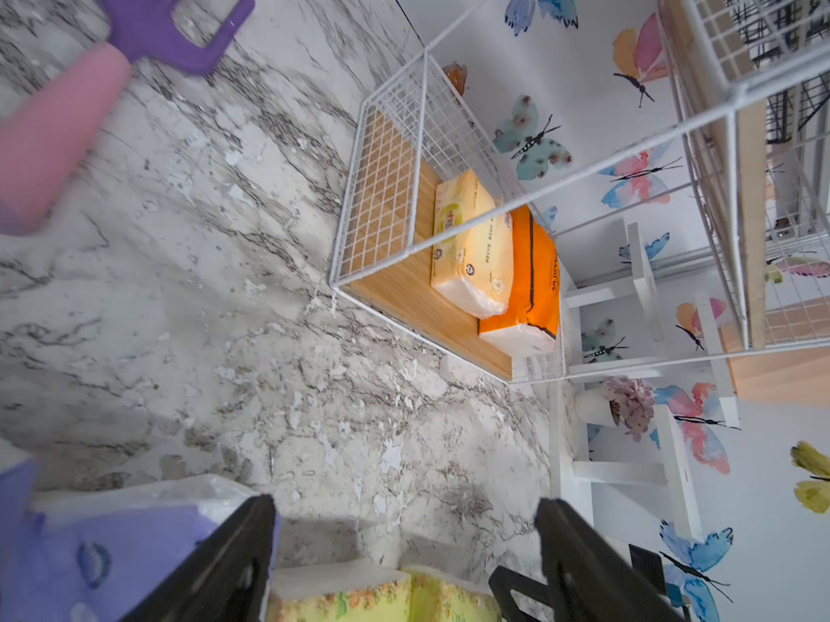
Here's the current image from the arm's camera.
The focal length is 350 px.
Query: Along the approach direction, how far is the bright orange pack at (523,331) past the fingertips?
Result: 0.281 metres
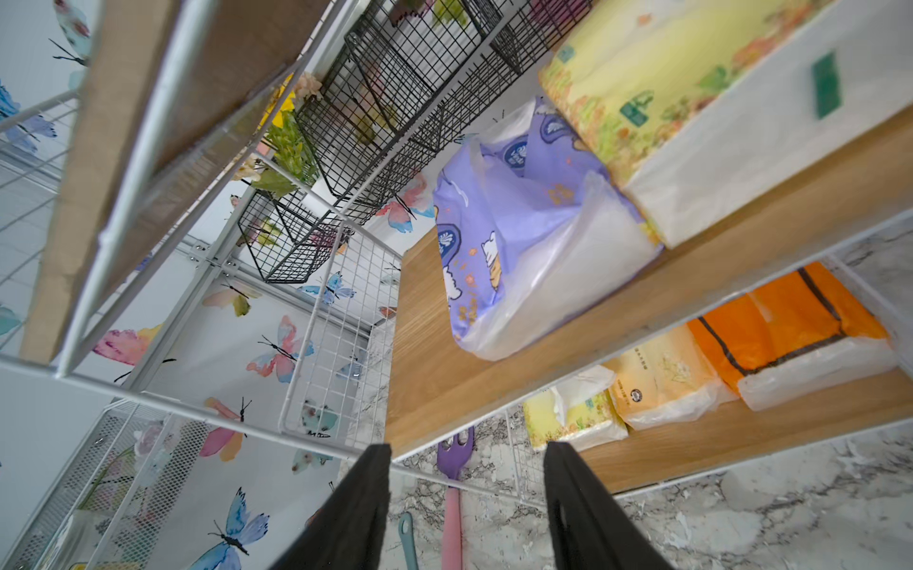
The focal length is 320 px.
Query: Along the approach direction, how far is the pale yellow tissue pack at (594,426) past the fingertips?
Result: 0.157 metres
